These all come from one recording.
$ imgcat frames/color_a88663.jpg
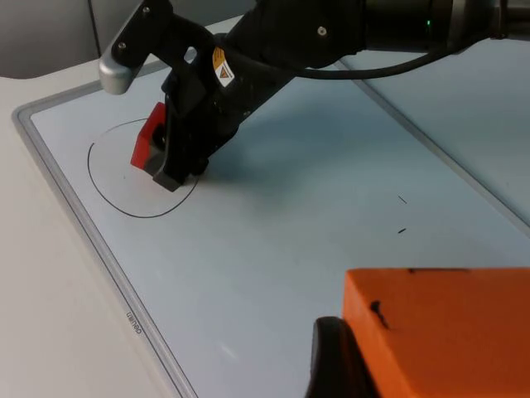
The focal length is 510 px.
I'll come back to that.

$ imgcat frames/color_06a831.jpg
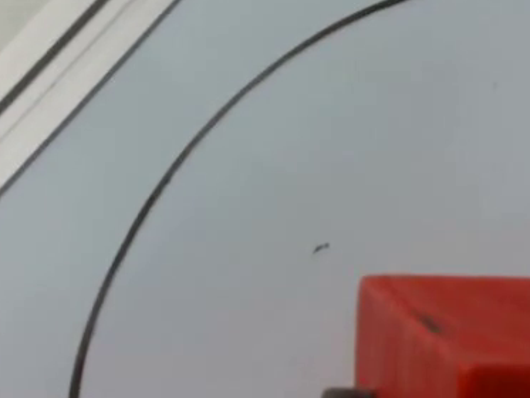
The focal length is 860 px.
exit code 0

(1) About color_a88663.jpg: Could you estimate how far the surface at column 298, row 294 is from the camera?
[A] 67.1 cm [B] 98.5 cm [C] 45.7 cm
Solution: [C] 45.7 cm
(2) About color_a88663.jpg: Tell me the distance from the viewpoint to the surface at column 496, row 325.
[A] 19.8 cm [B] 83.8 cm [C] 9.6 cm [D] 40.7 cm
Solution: [C] 9.6 cm
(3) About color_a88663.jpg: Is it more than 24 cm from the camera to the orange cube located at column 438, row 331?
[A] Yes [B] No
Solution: [B] No
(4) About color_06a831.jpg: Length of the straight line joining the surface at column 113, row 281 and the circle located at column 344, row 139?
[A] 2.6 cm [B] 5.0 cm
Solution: [B] 5.0 cm
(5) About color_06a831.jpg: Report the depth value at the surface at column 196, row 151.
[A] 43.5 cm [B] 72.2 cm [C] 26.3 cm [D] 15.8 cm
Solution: [D] 15.8 cm
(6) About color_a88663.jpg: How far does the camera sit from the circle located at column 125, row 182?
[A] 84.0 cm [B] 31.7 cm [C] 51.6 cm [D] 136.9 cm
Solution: [C] 51.6 cm
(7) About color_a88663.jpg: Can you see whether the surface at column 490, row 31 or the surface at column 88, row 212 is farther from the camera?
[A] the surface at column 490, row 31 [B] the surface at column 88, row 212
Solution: [B] the surface at column 88, row 212
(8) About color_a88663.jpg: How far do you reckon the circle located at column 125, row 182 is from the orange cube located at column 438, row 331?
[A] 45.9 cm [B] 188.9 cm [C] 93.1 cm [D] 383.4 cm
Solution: [A] 45.9 cm
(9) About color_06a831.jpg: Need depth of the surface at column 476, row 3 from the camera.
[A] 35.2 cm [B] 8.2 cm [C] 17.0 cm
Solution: [C] 17.0 cm
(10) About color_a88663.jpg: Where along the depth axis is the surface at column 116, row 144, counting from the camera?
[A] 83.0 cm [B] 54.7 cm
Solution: [B] 54.7 cm
